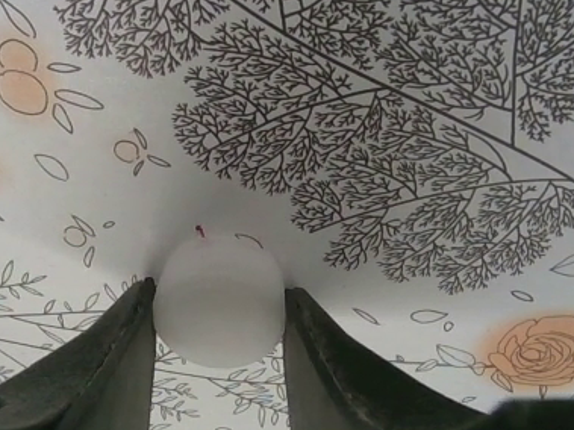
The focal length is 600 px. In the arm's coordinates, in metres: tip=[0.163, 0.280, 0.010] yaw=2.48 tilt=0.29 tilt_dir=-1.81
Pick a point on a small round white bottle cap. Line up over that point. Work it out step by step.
Small round white bottle cap: pixel (220, 299)
Going straight down, the gripper lands at: (220, 296)
Gap right in the image ≈ 0.001 m
Gap up in the image ≈ 0.008 m
Image right, in the arm's axes = (cos(yaw), sin(yaw)) = (cos(2.48), sin(2.48)) = (-0.789, 0.614)
Image up, in the arm's axes = (-sin(yaw), cos(yaw)) = (-0.614, -0.789)
Move = gap right · image right + gap up · image up = 0.001 · (-0.789, 0.614) + 0.008 · (-0.614, -0.789) = (-0.006, -0.006) m
Target = tip + move = (0.163, 0.280) + (-0.006, -0.006) = (0.157, 0.274) m
Distance to move = √((-0.006)² + (-0.006)²) = 0.008 m
Lined up to begin with (within 0.02 m)? 0.008 < 0.02, so yes
